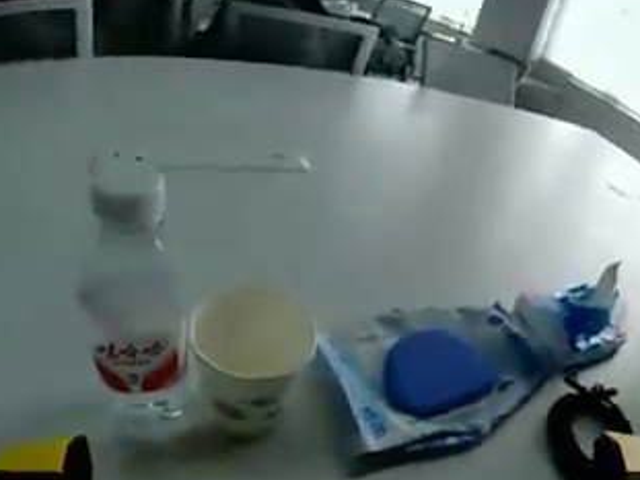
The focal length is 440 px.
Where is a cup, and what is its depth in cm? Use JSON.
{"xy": [252, 334], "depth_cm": 25.0}
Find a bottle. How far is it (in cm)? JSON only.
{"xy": [128, 289], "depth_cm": 17.4}
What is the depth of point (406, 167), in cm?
66.4
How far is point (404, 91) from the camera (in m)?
1.039
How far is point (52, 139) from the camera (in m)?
0.527
